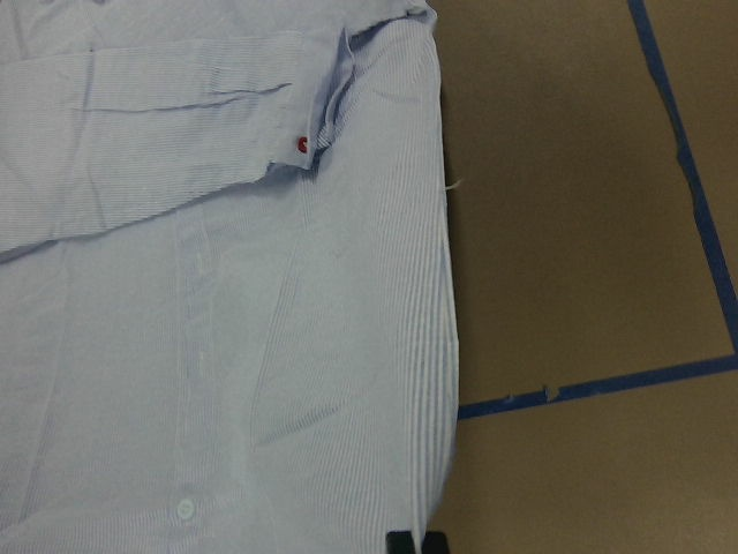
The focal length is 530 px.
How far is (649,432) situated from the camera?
35.4 cm

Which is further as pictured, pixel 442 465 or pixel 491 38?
pixel 491 38

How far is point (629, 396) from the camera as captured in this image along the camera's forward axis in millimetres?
359

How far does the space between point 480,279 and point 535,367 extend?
0.243ft

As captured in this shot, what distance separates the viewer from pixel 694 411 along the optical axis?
347 mm

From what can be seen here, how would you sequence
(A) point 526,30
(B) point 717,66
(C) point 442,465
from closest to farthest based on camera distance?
(C) point 442,465 → (B) point 717,66 → (A) point 526,30

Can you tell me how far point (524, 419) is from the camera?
0.38m

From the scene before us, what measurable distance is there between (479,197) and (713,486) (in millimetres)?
246

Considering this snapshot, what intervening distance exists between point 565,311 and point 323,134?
216mm

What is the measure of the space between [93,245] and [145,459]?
0.561ft

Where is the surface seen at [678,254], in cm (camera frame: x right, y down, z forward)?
(20.7, -1.4, 35.8)

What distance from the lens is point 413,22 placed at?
380 mm

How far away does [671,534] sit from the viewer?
0.35 m

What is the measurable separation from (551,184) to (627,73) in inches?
3.60

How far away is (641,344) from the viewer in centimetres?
36.1

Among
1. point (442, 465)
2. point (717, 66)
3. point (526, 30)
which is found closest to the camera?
point (442, 465)

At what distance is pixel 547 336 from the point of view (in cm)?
38.0

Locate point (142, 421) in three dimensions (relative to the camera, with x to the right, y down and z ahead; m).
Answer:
(-0.167, 0.108, 0.391)

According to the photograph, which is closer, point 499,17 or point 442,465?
point 442,465

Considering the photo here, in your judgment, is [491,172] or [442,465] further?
[491,172]

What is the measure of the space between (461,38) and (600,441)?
0.31 meters

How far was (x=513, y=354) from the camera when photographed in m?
0.39

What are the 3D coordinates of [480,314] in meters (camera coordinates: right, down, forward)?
(0.081, 0.029, 0.395)
